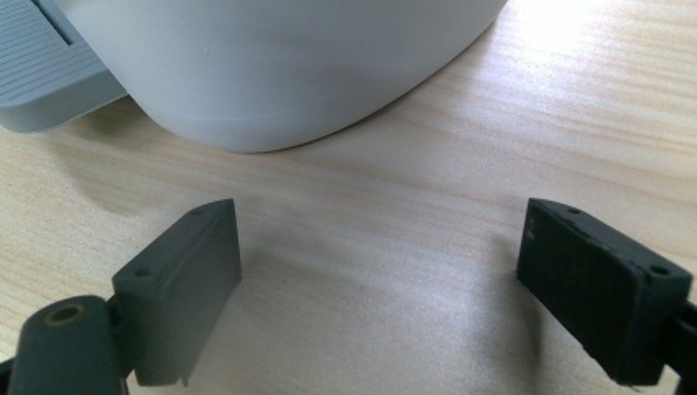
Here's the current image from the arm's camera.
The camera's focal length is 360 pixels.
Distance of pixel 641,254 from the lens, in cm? 6.4 cm
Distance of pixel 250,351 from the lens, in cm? 9.6 cm
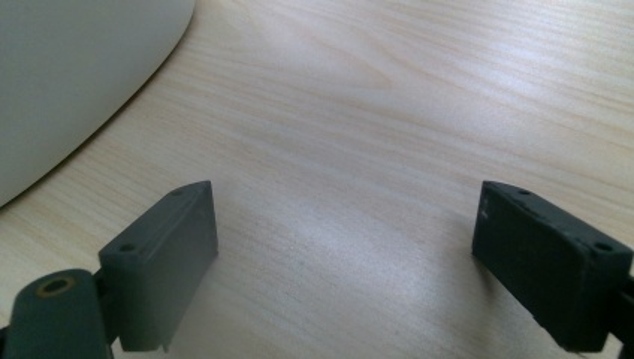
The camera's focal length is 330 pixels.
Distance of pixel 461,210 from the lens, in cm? 11.3 cm
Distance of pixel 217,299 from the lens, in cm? 10.0 cm
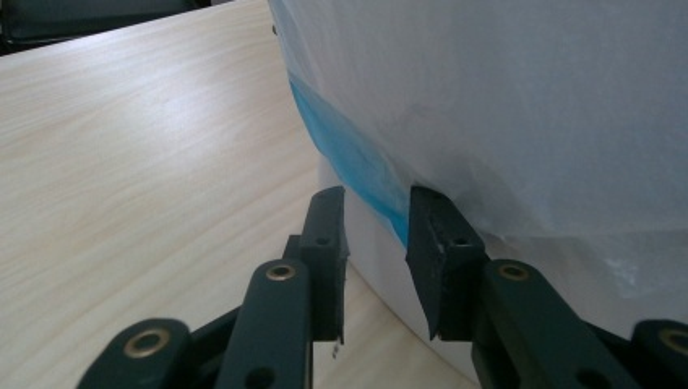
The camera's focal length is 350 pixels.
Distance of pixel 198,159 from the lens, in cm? 22.3 cm
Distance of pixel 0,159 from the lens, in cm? 20.5 cm
